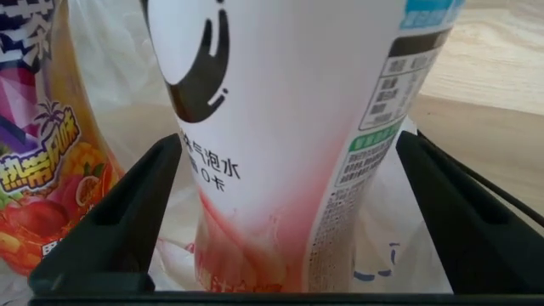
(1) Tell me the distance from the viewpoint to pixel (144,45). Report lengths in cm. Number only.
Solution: 18.6
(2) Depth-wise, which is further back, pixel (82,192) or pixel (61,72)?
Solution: pixel (82,192)
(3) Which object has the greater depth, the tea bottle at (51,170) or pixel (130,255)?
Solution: tea bottle at (51,170)
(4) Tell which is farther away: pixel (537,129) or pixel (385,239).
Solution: pixel (537,129)
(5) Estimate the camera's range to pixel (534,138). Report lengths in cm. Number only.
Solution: 28.1
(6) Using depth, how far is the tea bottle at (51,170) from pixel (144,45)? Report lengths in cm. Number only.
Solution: 10.7
